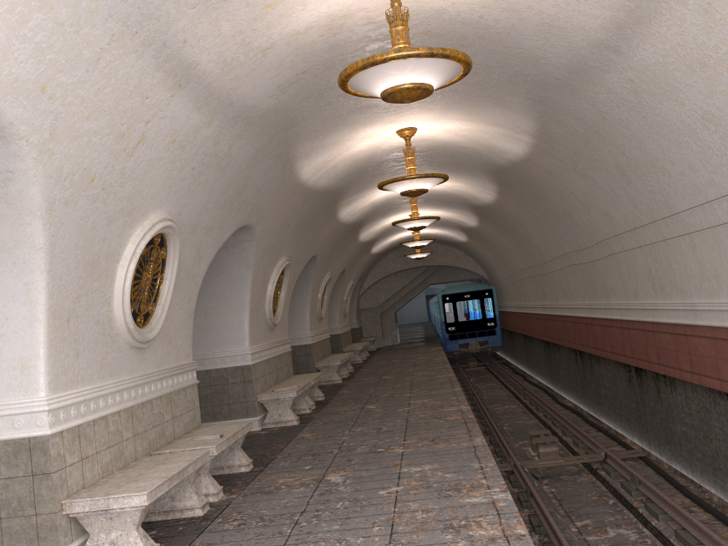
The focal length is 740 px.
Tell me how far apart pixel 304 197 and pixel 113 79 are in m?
6.67

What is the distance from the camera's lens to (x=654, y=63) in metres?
5.88

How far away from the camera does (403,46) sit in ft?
17.9

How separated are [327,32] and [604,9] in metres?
2.25

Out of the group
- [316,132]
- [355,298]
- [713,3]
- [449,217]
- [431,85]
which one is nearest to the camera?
[713,3]

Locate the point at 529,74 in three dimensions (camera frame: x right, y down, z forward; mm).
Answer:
(1684, -2015, 7494)

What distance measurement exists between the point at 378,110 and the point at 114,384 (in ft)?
15.4

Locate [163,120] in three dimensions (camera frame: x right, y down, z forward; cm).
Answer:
(-155, -118, 575)

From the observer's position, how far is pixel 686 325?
840 cm

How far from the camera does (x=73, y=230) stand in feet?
17.3

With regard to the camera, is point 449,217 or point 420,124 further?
point 449,217

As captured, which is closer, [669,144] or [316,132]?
[669,144]

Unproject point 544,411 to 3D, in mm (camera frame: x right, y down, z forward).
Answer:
(3843, 2951, 15756)

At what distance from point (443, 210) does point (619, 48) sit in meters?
13.2

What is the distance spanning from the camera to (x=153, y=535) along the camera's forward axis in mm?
5885

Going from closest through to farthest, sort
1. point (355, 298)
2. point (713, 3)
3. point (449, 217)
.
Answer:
point (713, 3) < point (449, 217) < point (355, 298)

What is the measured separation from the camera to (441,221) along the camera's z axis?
21.7 metres

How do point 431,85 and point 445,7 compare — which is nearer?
point 431,85

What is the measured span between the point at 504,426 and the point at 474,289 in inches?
497

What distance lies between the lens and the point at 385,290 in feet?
99.9

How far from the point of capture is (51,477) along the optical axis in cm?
509

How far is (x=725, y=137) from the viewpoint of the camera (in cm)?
591

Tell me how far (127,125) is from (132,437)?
9.03 ft
